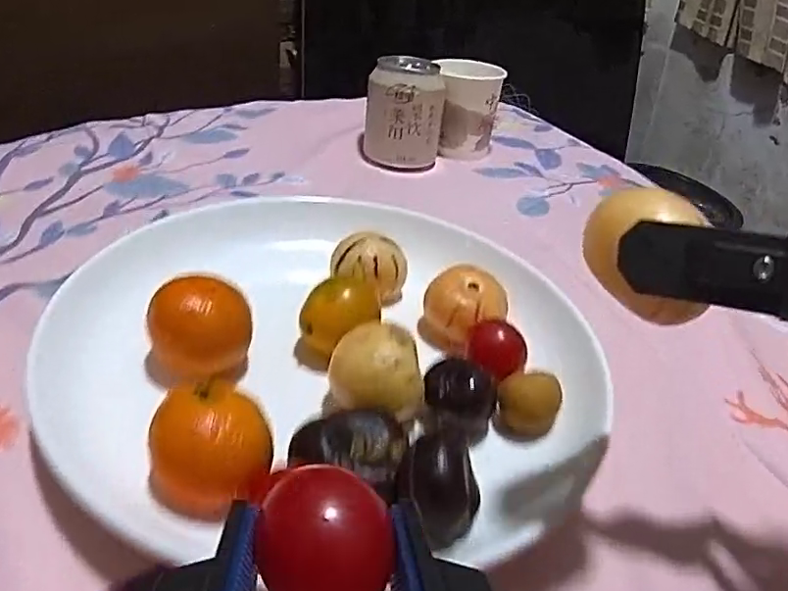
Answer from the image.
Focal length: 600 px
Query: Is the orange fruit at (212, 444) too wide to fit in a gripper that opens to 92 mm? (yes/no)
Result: no
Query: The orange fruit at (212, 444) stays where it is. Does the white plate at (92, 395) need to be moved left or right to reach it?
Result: right
